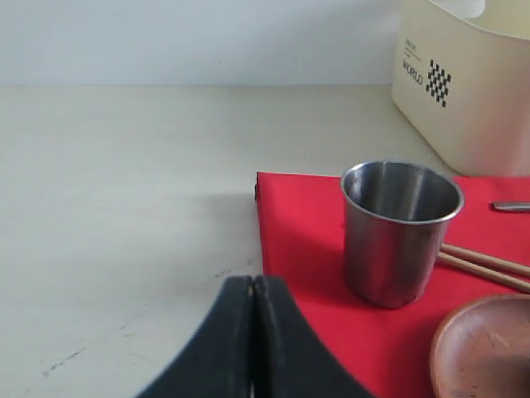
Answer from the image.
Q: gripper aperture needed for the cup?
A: 6.3 cm
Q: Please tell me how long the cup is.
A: 9.7 cm
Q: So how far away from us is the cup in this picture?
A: 35.7 cm
